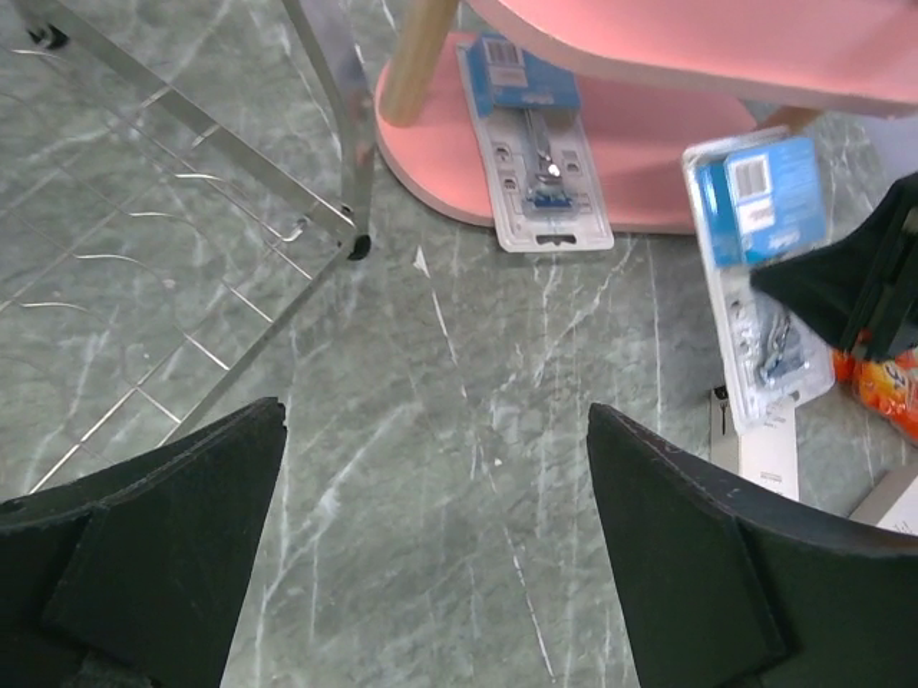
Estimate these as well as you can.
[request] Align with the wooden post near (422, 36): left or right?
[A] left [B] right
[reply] [A]
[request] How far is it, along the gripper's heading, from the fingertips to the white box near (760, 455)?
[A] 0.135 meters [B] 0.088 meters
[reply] [A]
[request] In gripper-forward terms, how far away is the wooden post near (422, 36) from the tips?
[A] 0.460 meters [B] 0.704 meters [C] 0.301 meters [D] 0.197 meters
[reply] [C]
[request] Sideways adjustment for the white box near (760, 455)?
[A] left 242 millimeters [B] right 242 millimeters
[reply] [B]
